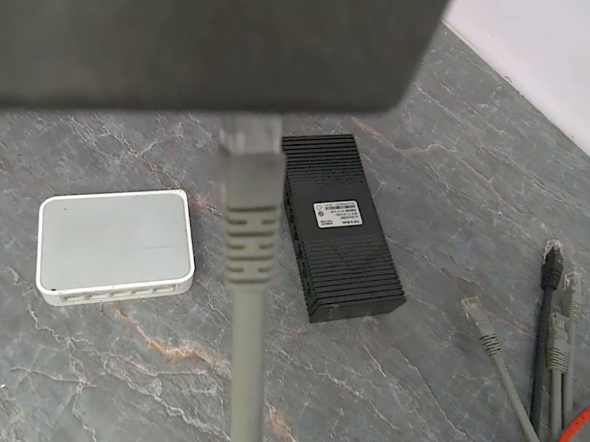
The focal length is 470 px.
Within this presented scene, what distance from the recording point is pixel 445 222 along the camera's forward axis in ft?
1.39

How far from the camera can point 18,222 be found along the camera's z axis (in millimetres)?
324

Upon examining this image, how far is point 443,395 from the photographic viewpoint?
35.2cm

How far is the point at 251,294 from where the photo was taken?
83 millimetres

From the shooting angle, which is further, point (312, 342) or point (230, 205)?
point (312, 342)

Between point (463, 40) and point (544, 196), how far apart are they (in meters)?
0.19

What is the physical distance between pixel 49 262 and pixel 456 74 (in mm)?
432

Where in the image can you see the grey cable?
[244,367]

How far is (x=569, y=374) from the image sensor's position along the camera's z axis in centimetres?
38.1

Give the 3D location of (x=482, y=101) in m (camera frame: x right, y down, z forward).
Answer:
(0.189, -0.115, 0.510)

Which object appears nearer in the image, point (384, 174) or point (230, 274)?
point (230, 274)

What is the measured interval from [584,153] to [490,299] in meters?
0.21

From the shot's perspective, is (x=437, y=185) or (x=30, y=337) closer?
(x=30, y=337)

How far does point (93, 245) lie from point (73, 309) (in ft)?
0.14

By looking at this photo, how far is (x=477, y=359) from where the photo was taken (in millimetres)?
373

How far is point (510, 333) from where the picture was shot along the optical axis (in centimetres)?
39.1

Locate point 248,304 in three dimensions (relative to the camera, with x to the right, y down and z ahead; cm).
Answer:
(-0.9, 1.4, 8.3)

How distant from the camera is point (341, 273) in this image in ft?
1.13
